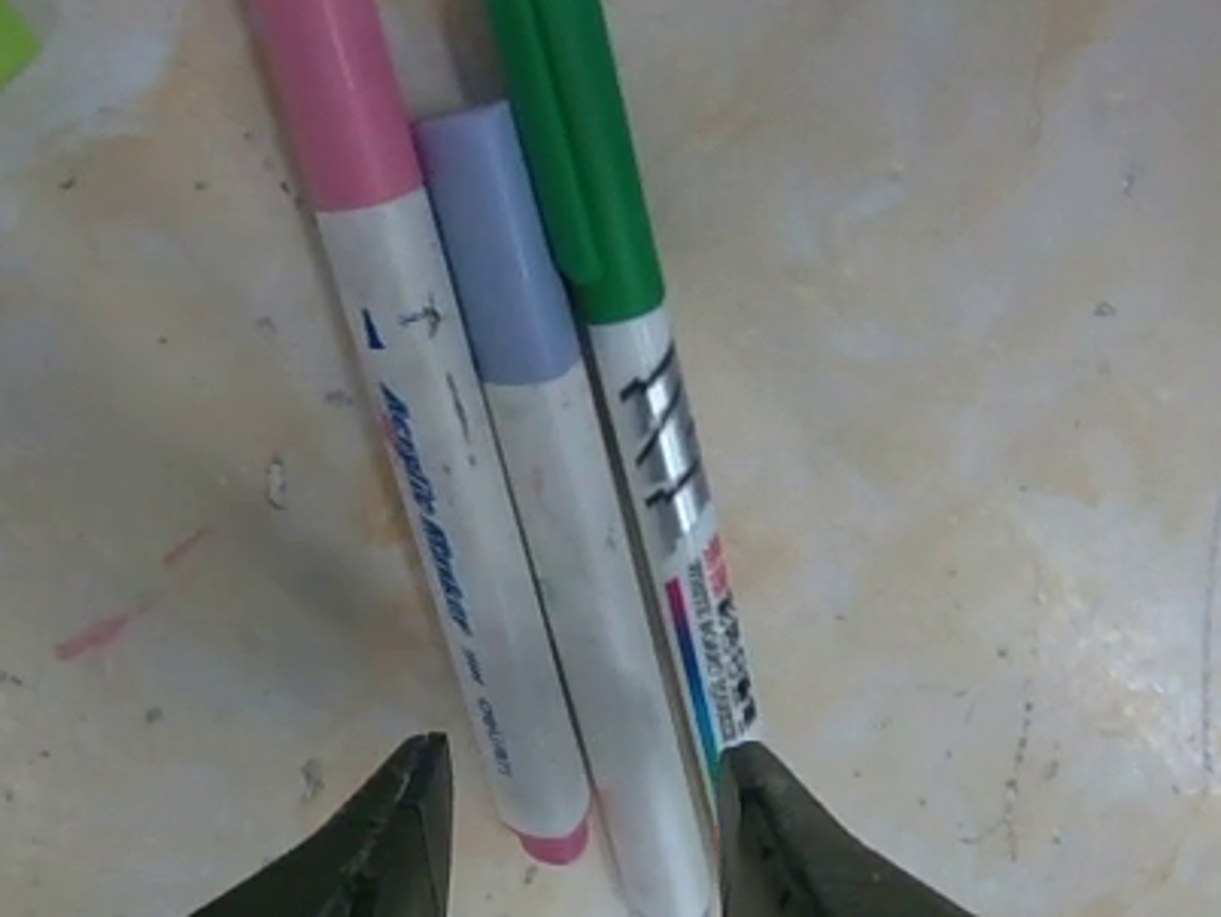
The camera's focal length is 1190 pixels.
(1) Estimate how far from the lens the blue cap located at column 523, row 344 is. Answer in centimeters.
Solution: The distance from the camera to the blue cap located at column 523, row 344 is 13.8 cm.
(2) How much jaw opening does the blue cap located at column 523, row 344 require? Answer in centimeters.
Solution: To grasp the blue cap located at column 523, row 344, the gripper must open about 1.1 cm.
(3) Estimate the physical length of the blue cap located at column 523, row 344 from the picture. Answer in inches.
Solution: The estimated length of the blue cap located at column 523, row 344 is 1.2 in.
